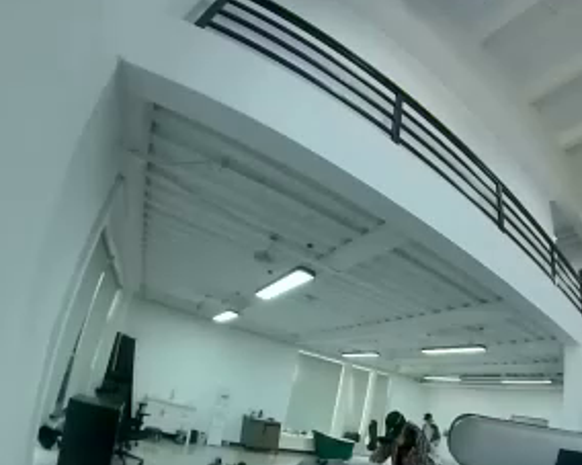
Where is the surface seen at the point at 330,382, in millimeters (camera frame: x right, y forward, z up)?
(851, 6107, -3228)

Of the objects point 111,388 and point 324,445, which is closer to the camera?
point 111,388

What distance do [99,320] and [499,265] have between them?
5.062 metres

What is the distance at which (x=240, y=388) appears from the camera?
18.445 feet

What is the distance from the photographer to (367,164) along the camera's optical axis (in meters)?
1.789

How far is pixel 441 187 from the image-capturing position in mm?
2097

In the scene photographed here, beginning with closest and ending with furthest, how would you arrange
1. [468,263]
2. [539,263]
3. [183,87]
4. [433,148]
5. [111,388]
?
[183,87]
[468,263]
[433,148]
[539,263]
[111,388]

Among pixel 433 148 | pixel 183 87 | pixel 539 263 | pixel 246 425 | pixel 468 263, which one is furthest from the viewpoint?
pixel 246 425

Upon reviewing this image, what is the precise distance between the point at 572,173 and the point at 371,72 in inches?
182.66

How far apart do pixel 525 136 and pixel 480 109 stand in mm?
814

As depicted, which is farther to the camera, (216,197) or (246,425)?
(246,425)

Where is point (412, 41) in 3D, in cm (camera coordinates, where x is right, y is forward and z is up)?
(126.5, 316.0, 215.4)

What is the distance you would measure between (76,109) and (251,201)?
5.155ft

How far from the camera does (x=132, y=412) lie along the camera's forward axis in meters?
4.646

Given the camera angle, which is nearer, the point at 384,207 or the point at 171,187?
the point at 384,207

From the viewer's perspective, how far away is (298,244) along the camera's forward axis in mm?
3072

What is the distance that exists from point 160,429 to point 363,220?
5.252 m

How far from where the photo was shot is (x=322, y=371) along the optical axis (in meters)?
6.131

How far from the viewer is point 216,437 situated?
502.2cm

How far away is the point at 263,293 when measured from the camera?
11.678ft

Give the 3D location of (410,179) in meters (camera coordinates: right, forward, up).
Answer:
(0.761, 1.948, 0.365)

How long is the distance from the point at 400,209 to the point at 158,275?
4359 millimetres

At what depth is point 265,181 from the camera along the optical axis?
2329mm
